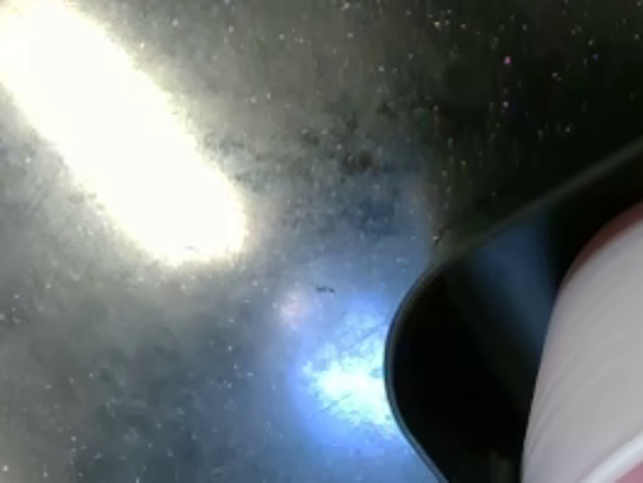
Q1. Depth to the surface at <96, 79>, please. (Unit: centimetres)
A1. 15.6 centimetres or so.

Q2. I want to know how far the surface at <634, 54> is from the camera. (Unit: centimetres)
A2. It's 14.4 centimetres away.

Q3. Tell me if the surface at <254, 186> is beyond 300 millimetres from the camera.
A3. No

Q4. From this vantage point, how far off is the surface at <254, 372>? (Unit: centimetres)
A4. That's 16.7 centimetres.

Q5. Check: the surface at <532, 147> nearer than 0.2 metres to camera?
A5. Yes

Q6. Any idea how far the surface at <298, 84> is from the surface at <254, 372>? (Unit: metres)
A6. Estimated: 0.059 metres.

